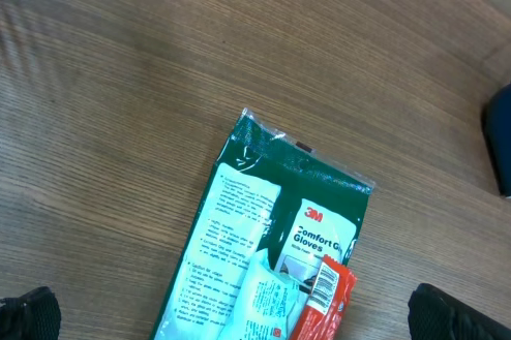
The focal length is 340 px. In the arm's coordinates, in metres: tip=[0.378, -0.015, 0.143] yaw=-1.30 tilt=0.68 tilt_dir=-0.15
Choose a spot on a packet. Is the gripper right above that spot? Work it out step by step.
Packet: pixel (282, 205)
Going straight down, the gripper lands at: (163, 265)
Gap right in the picture ≈ 0.088 m
Gap up in the picture ≈ 0.046 m
Picture right, in the arm's axes = (cos(yaw), sin(yaw)) = (cos(-1.30), sin(-1.30)) = (0.267, -0.964)
Picture up, in the arm's axes = (-sin(yaw), cos(yaw)) = (0.964, 0.267)
Move = gap right * picture right + gap up * picture up = 0.088 * (0.267, -0.964) + 0.046 * (0.964, 0.267) = (0.068, -0.073) m
New position = tip + move = (0.378, -0.015) + (0.068, -0.073) = (0.446, -0.088) m
Distance to move = sqrt(0.068^2 + (-0.073)^2) = 0.100 m
Lined up (within 0.02 m)? 0.100 >= 0.02, so no
